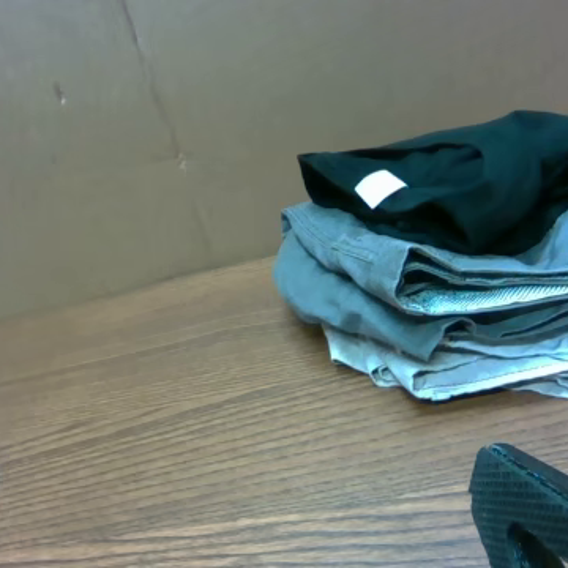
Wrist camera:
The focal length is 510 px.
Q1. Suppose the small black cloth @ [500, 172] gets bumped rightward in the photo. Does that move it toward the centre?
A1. no

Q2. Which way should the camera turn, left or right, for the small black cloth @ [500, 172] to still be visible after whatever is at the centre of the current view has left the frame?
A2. right

